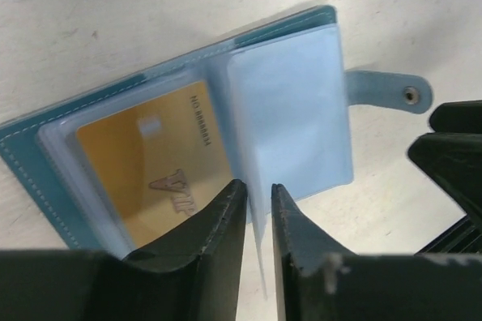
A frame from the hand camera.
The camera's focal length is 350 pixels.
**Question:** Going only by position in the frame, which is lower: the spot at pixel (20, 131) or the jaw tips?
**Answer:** the jaw tips

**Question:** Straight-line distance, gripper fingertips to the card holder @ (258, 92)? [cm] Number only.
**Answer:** 5

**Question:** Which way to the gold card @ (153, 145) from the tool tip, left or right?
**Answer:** left

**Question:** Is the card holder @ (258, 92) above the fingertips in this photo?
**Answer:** yes

